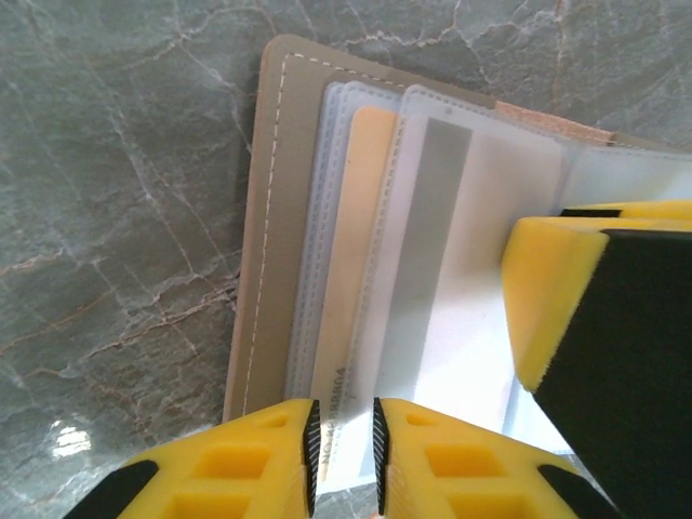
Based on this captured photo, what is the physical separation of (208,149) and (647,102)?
12.9 cm

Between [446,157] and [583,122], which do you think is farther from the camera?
[583,122]

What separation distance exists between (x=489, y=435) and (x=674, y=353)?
0.100 ft

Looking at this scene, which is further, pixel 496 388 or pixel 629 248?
pixel 496 388

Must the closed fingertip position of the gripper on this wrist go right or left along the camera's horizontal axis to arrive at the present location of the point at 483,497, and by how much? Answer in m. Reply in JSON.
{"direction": "right", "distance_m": 0.018}

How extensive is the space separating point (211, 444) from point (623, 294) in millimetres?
72

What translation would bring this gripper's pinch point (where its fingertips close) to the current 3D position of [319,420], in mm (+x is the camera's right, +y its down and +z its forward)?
(-6, 1, 2)

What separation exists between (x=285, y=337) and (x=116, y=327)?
0.035 meters

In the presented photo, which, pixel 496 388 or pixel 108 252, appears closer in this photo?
pixel 108 252

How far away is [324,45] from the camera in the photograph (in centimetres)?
8.5

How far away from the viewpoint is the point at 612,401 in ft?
0.233

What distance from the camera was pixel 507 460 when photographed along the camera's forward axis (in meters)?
0.065

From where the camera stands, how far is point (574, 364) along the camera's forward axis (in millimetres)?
77

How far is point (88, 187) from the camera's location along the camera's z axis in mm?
77

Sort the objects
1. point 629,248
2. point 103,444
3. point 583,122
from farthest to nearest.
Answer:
point 583,122
point 103,444
point 629,248

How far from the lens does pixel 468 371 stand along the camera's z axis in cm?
11.4

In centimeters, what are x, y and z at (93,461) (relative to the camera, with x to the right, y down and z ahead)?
(-5.3, 4.3, 9.0)

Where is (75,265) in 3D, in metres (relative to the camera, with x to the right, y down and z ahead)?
(-0.050, 0.001, 0.079)

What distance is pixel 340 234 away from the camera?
0.092 m

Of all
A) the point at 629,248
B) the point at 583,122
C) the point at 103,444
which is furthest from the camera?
the point at 583,122

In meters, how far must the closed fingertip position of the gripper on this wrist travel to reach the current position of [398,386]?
0.019

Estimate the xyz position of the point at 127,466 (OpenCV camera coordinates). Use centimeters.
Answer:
(-3.2, 3.1, 6.3)

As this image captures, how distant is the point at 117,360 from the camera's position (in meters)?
0.087

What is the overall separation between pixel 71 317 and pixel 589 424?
9.8cm

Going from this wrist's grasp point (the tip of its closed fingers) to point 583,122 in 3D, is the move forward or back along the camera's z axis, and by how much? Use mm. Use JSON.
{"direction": "forward", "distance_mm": 26}

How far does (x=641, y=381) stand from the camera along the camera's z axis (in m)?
0.067

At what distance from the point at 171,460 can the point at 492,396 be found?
8.9 centimetres
